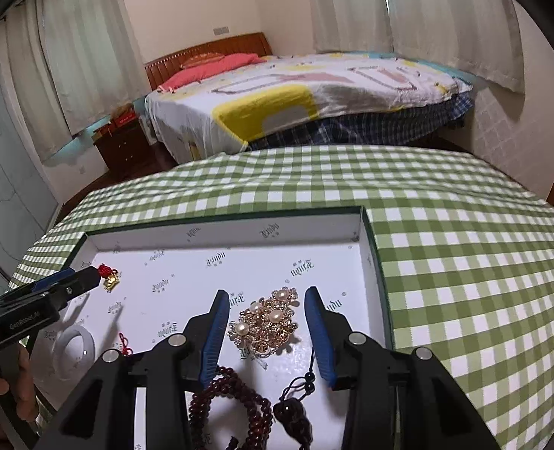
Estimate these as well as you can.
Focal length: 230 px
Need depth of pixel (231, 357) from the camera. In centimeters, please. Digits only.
13.2
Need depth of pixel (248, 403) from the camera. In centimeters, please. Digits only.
10.1
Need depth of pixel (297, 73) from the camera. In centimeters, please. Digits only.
59.9
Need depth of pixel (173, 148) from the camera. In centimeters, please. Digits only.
100.2
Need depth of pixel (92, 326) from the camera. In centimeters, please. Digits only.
15.8
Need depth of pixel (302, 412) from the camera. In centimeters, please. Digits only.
9.1
